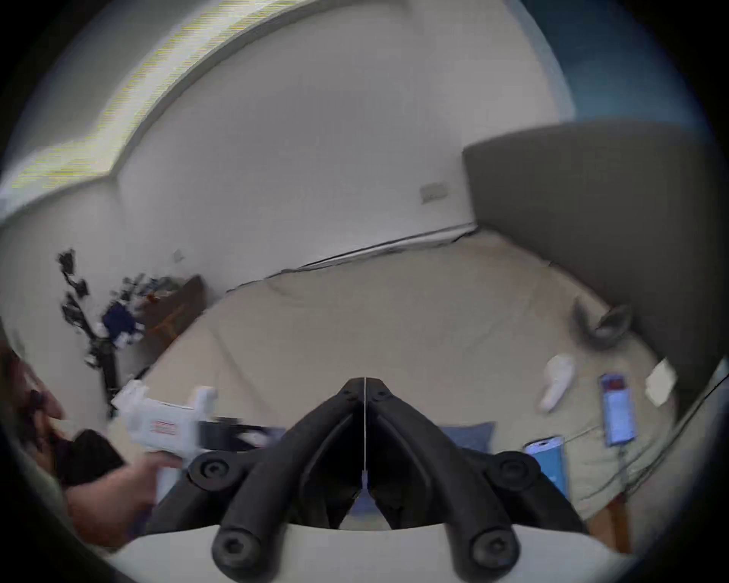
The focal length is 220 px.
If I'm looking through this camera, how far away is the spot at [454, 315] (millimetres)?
around 605 millimetres
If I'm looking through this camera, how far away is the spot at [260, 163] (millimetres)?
around 1179 millimetres
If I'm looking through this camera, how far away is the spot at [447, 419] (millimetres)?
around 347 millimetres
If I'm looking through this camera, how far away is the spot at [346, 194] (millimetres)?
around 1285 millimetres
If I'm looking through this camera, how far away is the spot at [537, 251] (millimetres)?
around 674 millimetres
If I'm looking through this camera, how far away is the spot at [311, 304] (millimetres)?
around 947 millimetres
